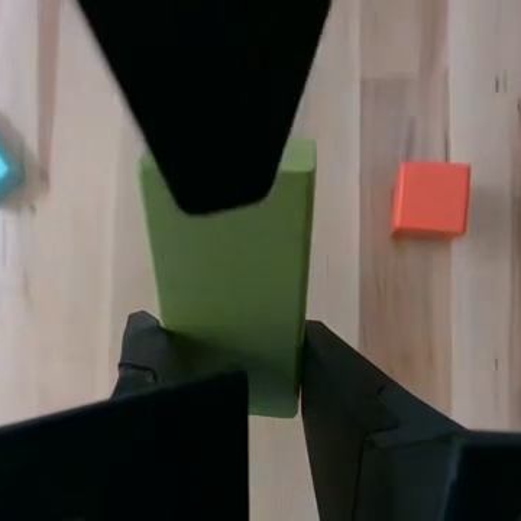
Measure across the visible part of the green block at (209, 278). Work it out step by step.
Actual size: about 2.7 cm
Endpoints: (155, 278), (307, 278)
Apparent size = 307 - 155 = 152 px
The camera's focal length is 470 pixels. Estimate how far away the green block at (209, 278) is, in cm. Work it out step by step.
Distance from the camera = focal length * actual size / apparent size = 470 * 2.7 / 152 = 8.3 cm
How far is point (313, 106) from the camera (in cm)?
24.2
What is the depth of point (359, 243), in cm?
23.2
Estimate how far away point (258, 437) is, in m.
0.232
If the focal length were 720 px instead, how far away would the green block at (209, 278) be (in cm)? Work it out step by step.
Distance from the camera = focal length * actual size / apparent size = 720 * 2.7 / 152 = 12.8 cm
